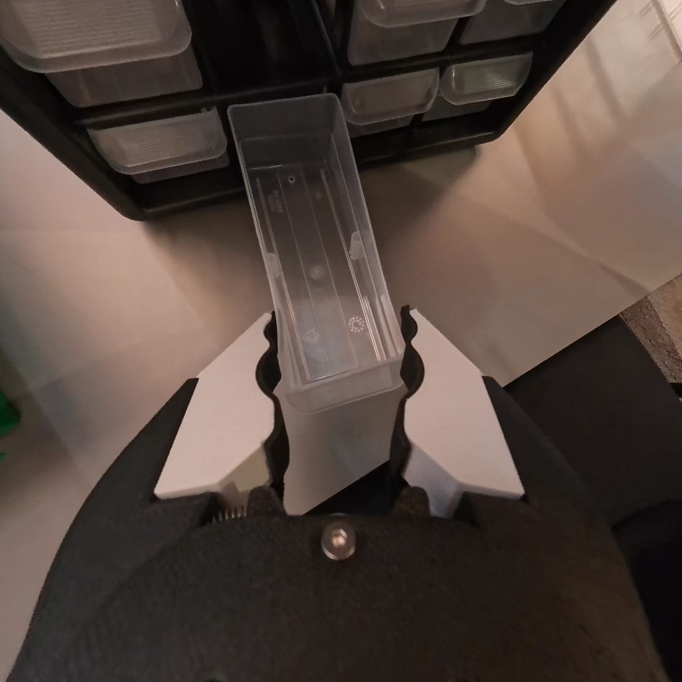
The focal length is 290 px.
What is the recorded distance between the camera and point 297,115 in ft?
0.458

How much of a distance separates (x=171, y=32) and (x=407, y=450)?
5.54 inches

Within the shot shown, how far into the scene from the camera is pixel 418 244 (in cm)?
20.7

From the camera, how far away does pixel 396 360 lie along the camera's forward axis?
149 mm

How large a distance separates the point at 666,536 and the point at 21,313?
435 mm

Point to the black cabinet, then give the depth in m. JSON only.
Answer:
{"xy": [265, 48], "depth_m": 0.130}

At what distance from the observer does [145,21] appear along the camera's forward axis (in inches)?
3.33

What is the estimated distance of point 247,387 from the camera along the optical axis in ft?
0.283

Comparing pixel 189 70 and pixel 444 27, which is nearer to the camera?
pixel 189 70

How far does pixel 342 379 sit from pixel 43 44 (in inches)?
6.06

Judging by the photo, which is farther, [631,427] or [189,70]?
[631,427]

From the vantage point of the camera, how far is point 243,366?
0.312 ft

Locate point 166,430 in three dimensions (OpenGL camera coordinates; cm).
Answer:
(-4.5, -2.3, -7.3)

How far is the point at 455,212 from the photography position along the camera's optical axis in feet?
0.701

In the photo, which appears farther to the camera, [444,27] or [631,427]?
[631,427]

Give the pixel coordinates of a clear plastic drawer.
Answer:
(313, 243)

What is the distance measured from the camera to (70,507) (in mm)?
159

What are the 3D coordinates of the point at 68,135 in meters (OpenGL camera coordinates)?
(-0.102, 0.077, -0.107)

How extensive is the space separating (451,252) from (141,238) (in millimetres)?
208
